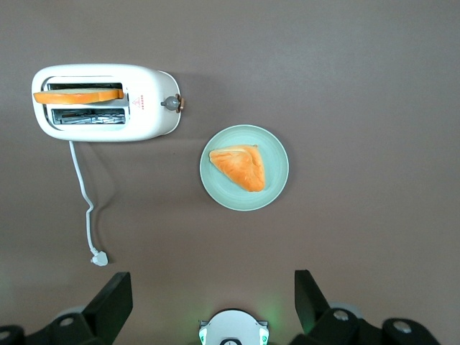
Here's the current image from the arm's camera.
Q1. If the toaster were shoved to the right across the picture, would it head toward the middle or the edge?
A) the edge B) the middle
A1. B

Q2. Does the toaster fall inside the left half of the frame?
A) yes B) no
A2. A

